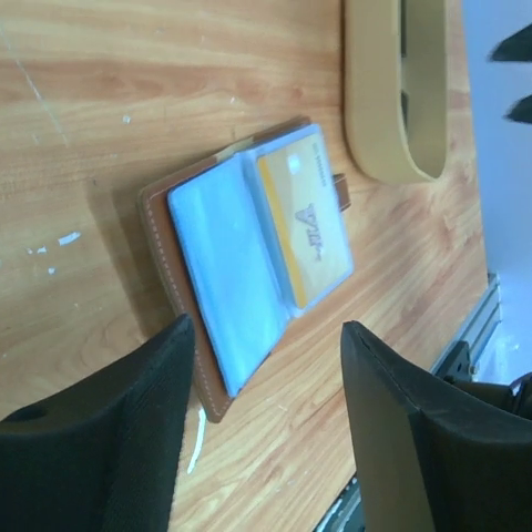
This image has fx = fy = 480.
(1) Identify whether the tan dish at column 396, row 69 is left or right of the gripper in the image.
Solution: Right
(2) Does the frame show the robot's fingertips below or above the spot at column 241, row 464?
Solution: Above
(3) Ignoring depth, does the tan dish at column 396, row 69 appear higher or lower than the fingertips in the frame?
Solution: Higher
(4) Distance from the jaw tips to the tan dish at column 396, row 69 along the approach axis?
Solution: 8.0 inches
